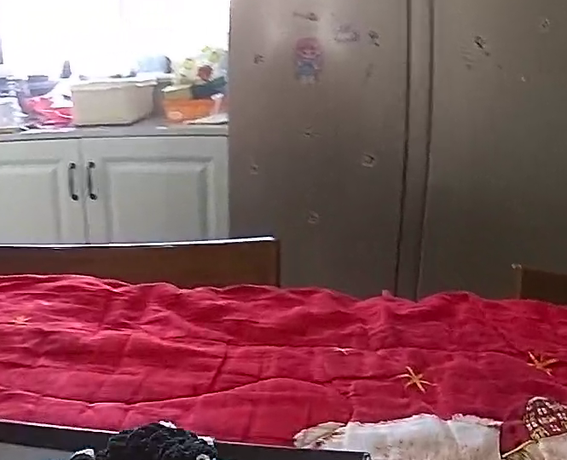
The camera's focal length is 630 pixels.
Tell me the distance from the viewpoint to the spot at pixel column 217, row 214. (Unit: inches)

71.6 in

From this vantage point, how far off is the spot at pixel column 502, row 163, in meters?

1.397 m

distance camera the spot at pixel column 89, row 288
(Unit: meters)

0.590 m

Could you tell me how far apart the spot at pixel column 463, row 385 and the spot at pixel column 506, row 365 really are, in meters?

0.054 m

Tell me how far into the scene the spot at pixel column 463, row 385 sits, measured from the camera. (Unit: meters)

0.462 m

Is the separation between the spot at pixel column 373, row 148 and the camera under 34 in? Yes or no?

No

